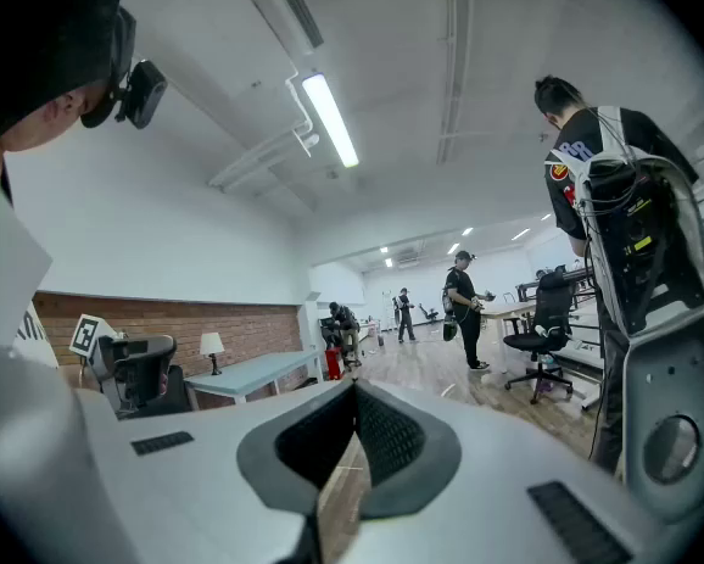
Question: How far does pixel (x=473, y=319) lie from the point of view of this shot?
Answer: 212.5 cm

